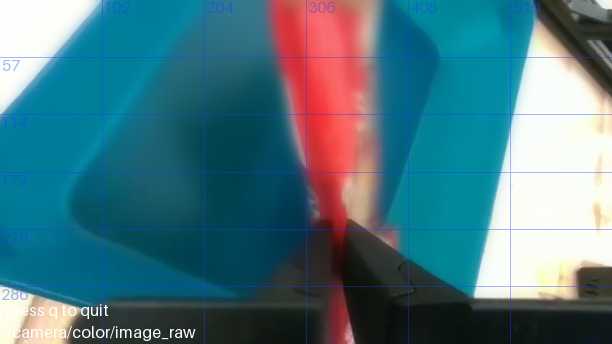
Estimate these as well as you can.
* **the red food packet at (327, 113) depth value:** 88mm.
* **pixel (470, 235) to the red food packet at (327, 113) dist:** 130mm.
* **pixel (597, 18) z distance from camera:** 342mm.
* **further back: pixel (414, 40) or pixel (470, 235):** Pixel (414, 40).
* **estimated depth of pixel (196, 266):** 154mm.
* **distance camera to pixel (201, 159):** 159mm.
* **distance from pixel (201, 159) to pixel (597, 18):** 443mm.
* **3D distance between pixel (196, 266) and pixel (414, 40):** 220mm.
